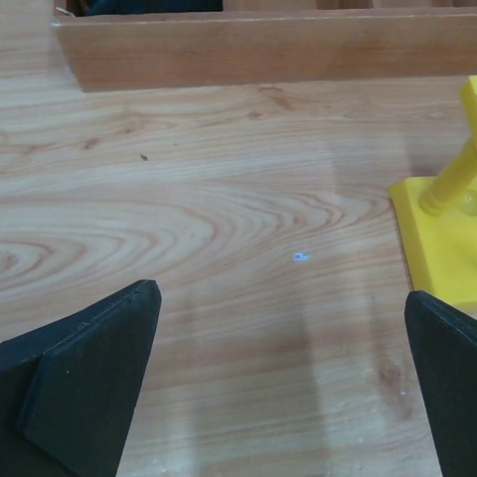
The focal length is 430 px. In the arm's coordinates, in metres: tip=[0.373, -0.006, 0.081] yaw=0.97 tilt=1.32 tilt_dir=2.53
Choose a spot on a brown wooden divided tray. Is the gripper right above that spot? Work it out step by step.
Brown wooden divided tray: pixel (271, 40)
Where the gripper would land: (274, 340)
Offset right in the picture: about -0.008 m
Offset up in the picture: about 0.159 m
Picture right, in the arm's axes = (cos(yaw), sin(yaw)) = (cos(0.97), sin(0.97)) = (0.565, 0.825)
Picture up, in the arm's axes = (-sin(yaw), cos(yaw)) = (-0.825, 0.565)
Move = offset right * picture right + offset up * picture up = -0.008 * (0.565, 0.825) + 0.159 * (-0.825, 0.565) = (-0.136, 0.083) m
Goal = tip + move = (0.373, -0.006) + (-0.136, 0.083) = (0.237, 0.077) m
Distance to move = sqrt((-0.136)^2 + 0.083^2) = 0.159 m
Lined up (within 0.02 m)? 0.159 >= 0.02, so no
